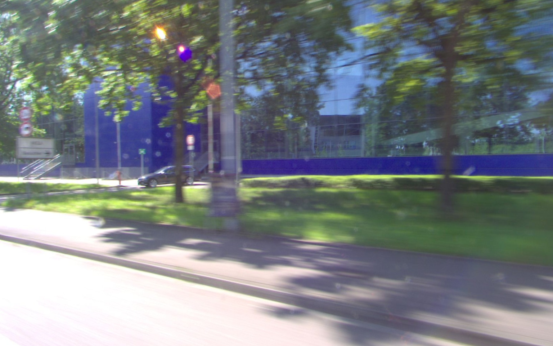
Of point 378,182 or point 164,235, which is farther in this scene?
point 378,182

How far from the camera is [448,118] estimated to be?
8955 mm

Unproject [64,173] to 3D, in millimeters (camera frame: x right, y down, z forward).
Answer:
(-27251, 56, 45547)

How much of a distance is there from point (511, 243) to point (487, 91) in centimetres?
787

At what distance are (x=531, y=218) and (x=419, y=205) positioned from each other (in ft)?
11.3

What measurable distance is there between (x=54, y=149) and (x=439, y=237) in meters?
15.9

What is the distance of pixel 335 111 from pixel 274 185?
1546 centimetres

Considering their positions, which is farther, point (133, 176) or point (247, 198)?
point (133, 176)

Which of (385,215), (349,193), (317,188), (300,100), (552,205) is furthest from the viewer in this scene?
(317,188)

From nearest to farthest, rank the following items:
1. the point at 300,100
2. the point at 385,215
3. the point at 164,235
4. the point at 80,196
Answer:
the point at 164,235, the point at 385,215, the point at 80,196, the point at 300,100

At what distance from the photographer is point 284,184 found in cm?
1942

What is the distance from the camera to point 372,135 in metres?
47.0

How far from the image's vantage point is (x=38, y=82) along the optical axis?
43.4 feet

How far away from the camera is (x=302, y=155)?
3737cm

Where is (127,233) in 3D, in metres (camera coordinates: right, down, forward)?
(-3.31, 1.28, 7.84)

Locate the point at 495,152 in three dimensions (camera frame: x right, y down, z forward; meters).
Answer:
(16.29, -1.48, 26.34)

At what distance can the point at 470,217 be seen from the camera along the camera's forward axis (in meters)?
10.2

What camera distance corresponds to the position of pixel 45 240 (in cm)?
720

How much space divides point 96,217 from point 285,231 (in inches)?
237

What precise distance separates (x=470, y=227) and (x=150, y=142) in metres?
33.9

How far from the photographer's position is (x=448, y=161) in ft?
29.3

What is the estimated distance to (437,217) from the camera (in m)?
8.93

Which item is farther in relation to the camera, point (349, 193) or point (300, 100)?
point (300, 100)
